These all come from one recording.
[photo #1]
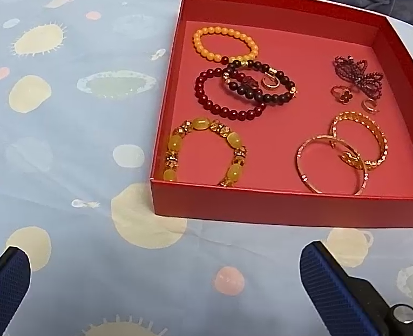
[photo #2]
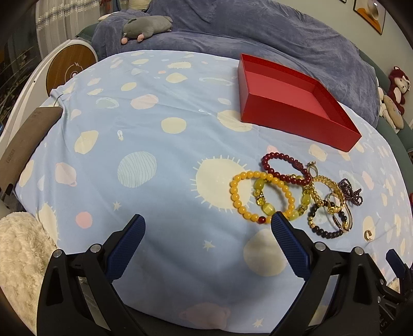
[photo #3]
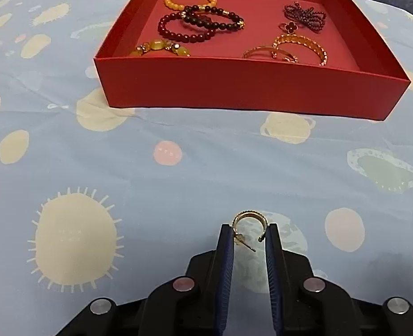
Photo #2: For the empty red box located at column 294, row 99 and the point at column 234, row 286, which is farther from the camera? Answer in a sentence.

The empty red box located at column 294, row 99, it's more distant.

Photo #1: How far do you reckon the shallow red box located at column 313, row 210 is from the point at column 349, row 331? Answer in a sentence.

It comes to 5.3 inches.

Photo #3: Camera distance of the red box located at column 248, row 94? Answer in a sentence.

It's roughly 7.5 inches from the lens.

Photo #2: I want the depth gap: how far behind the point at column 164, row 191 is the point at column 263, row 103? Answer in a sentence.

I'd say 1.6 inches.

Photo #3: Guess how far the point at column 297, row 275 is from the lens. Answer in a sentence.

I'd say 3.3 inches.

